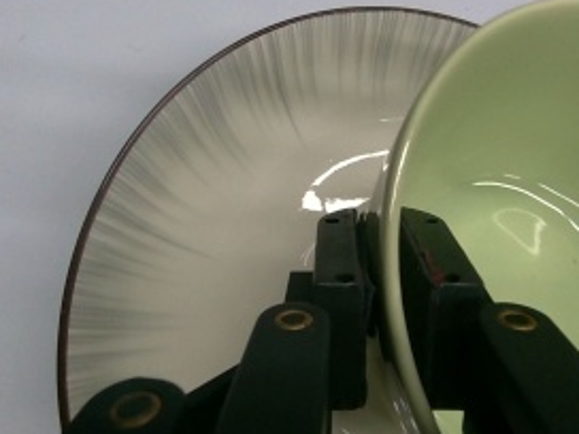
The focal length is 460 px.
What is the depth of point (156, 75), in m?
0.14
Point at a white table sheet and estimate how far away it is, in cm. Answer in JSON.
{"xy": [94, 37], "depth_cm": 14.1}
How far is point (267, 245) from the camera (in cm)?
13.7
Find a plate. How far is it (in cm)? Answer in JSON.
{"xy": [254, 152], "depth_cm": 13.7}
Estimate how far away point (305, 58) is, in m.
0.14
